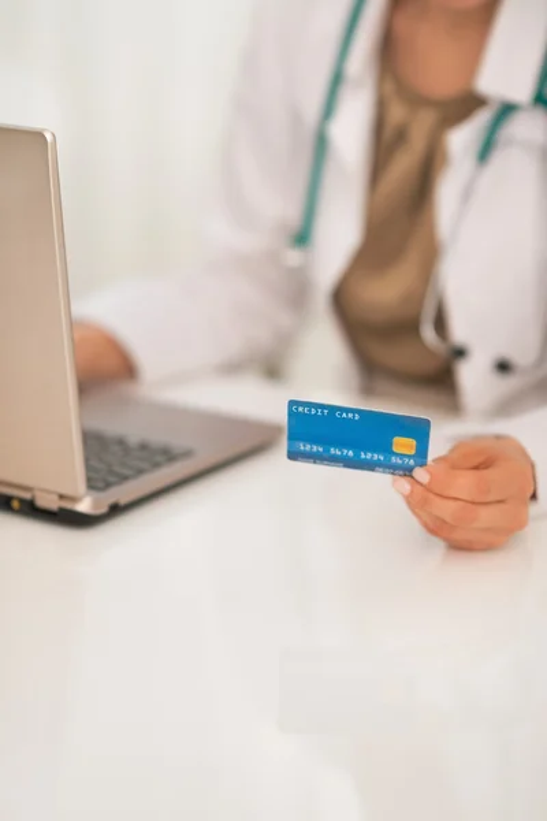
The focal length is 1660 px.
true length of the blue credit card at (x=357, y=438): 84 millimetres
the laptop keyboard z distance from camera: 1174 millimetres
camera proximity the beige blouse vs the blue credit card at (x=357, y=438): the blue credit card
